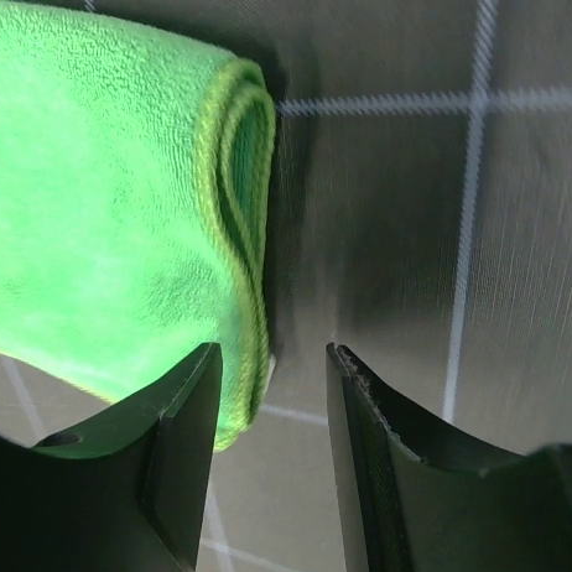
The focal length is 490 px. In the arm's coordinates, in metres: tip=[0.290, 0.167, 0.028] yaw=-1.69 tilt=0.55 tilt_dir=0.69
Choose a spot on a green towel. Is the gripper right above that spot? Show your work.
Green towel: pixel (76, 157)
Spot straight below the gripper: (292, 328)
Error right in the picture ≈ -0.059 m
Error up in the picture ≈ 0.055 m
Picture right, in the arm's axes = (cos(yaw), sin(yaw)) = (cos(-1.69), sin(-1.69)) = (-0.119, -0.993)
Picture up, in the arm's axes = (-sin(yaw), cos(yaw)) = (0.993, -0.119)
Move = error right * picture right + error up * picture up = -0.059 * (-0.119, -0.993) + 0.055 * (0.993, -0.119) = (0.062, 0.052) m
New position = tip + move = (0.290, 0.167) + (0.062, 0.052) = (0.352, 0.219) m
Distance to move = sqrt(0.062^2 + 0.052^2) = 0.081 m
Lined up (within 0.02 m)? 0.081 >= 0.02, so no
